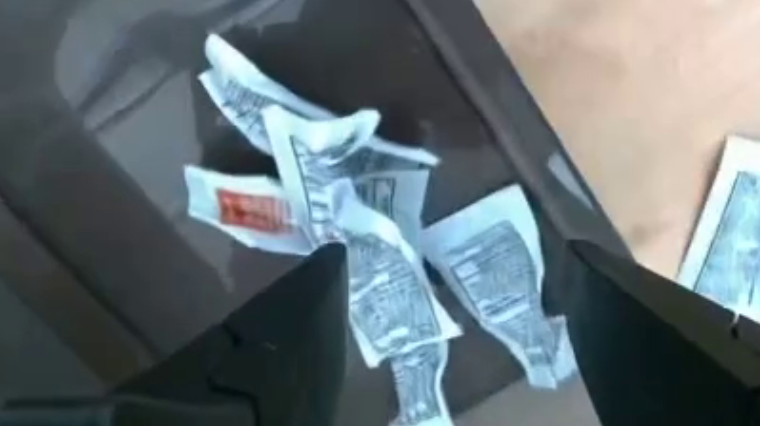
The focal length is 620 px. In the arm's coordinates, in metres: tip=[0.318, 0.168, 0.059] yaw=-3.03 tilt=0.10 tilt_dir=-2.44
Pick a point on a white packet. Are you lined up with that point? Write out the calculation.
White packet: at (484, 242)
Spot straight below the gripper: (415, 168)
Offset right in the image: about 0.019 m
Offset up in the image: about -0.021 m
Image right, in the arm's axes = (cos(yaw), sin(yaw)) = (cos(-3.03), sin(-3.03)) = (-0.994, -0.111)
Image up, in the arm's axes = (-sin(yaw), cos(yaw)) = (0.111, -0.994)
Move = offset right * image right + offset up * image up = 0.019 * (-0.994, -0.111) + (-0.021) * (0.111, -0.994) = (-0.021, 0.019) m
Target = tip + move = (0.318, 0.168) + (-0.021, 0.019) = (0.297, 0.187) m
Distance to move = sqrt((-0.021)^2 + 0.019^2) = 0.028 m
Lined up (within 0.02 m)? 0.028 >= 0.02, so no
